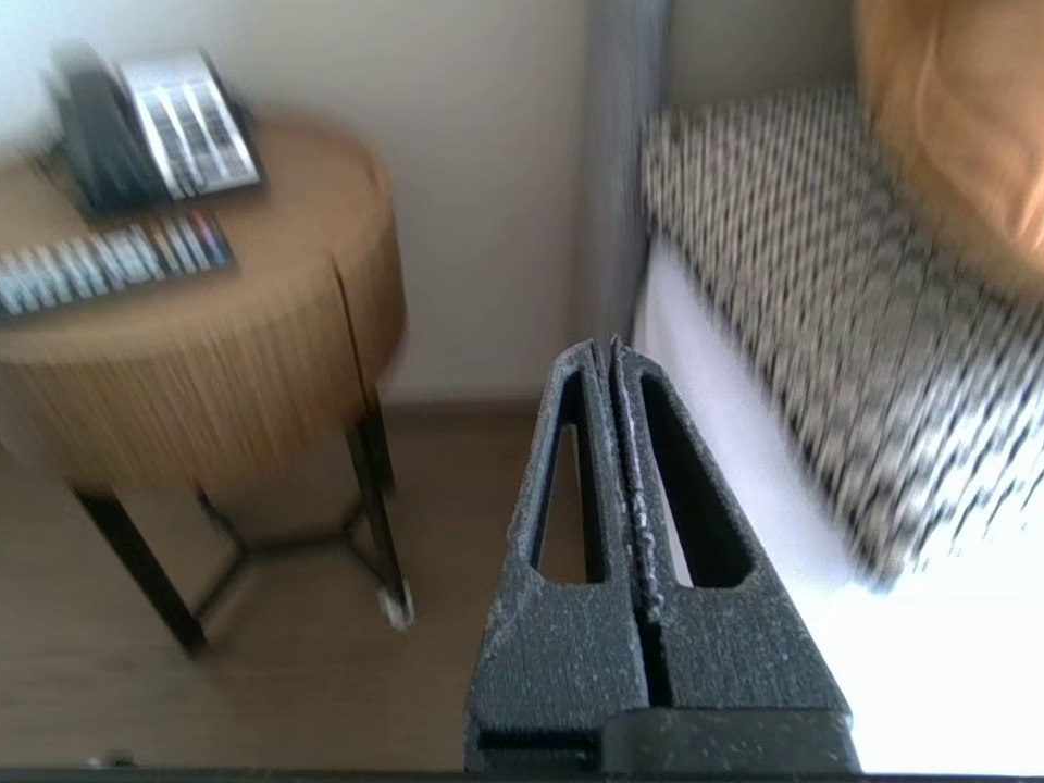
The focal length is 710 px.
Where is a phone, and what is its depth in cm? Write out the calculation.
Position in the image: (157, 143)
Edges: (61, 141), (235, 105)
Size in the image = sqrt((235 - 61)**2 + (141 - 105)**2) = 178 px
Real size ~ 14.3 cm
Depth = focal length * real size / size in the image = 710 * 14.3 / 178 = 57.0 cm
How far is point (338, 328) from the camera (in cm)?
55.2
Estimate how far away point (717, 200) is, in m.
0.432
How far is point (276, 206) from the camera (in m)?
0.598
